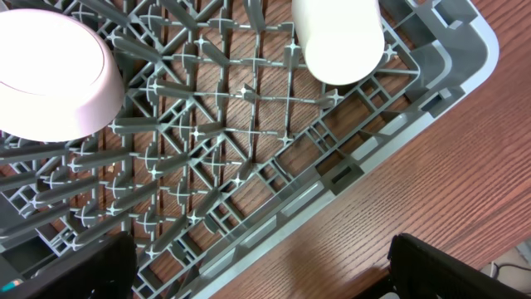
- How far must the jaws travel forward to reach the level of the grey dish rack seen at x=446, y=53 in inches? Round it. Say it as you would aloud.
- seven inches
- Where do I need to move, side to side and up and down, to be pointing at the grey dish rack seen at x=446, y=53 in inches? Round it. Say it as you would aloud.
- six inches right, two inches up
